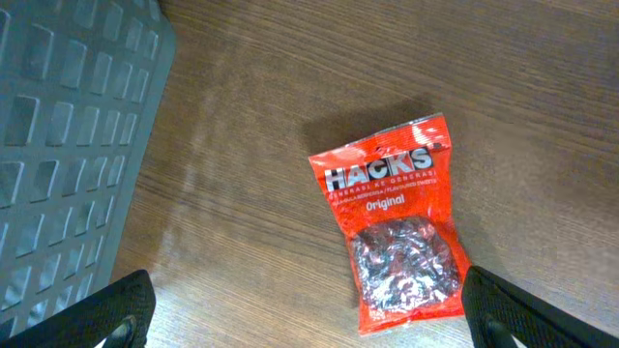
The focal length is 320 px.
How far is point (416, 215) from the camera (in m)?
0.247
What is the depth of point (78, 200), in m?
0.225
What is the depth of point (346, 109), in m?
0.283
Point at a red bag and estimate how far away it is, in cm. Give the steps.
Location: (383, 174)
Edges: (375, 134), (428, 318)
Size in the image = √((428 − 375)² + (318 − 134)²) = 191 px
Real size ≈ 15.8 cm
Depth = focal length × real size ÷ size in the image = 320 × 15.8 ÷ 191 = 26.5 cm
